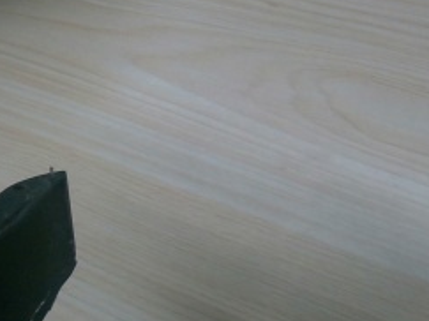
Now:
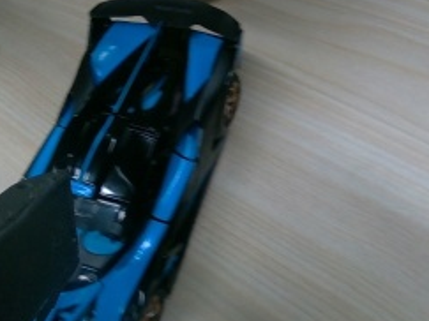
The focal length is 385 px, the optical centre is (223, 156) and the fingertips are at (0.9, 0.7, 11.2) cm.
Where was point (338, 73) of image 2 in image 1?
[27, 37]
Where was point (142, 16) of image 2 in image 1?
out of view
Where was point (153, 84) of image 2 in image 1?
out of view
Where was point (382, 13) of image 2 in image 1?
out of view
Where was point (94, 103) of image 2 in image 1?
out of view
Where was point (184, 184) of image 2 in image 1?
out of view
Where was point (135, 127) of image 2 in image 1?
out of view
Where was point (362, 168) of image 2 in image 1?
[33, 109]
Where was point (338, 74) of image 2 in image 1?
[26, 39]
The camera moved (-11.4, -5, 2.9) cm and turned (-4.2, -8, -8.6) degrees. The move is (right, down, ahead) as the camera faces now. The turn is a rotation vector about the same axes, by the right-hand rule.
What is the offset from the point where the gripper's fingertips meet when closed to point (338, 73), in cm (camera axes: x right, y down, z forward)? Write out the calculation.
Match in image 1: (27, 37)
Lens distortion: small
Corrected for the turn = (27, 37) rotated by (4.2, 8, 8.6) degrees = (107, -11)
Parallax in x = 107 - 338 = -231 px
Pixels from centre = 107 - 223 = -116 px
Depth = (focal length * move right - pixels from centre * move ahead) / parallax = (385 * (-11.4) - (-116) * 2.9) / (-231) = (-4389 - (-336.4)) / (-231) = -4052.6 / (-231) = 17.5 cm
Right of the camera = (x - centre x) * depth / focal length = (338 - 223) * 17.5 / 385 = 5.2 cm
Down from the camera = (y - centre y) * depth / focal length = (73 - 156) * 17.5 / 385 = -3.8 cm
Offset = (right, down, depth) - fingertips = (5.2, -3.8, 17.5) - (0.9, 0.7, 11.2) = (4.3, -4.5, 6.3) cm
Would closing now pinch that exact spot? no
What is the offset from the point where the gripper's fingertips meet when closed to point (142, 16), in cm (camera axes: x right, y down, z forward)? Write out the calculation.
Match in image 1: out of view, so can't triangulate
Depth by eye: about 16.1 cm
Right of the camera = (x - centre x) * depth / focal length = (142 - 223) * 16.1 / 385 = -3.4 cm
Down from the camera = (y - centre y) * depth / focal length = (16 - 156) * 16.1 / 385 = -5.9 cm
Offset = (right, down, depth) - fingertips = (-3.4, -5.9, 16.1) - (0.9, 0.7, 11.2) = (-4.3, -6.6, 4.9) cm
Would closing now pinch that exact spot? no
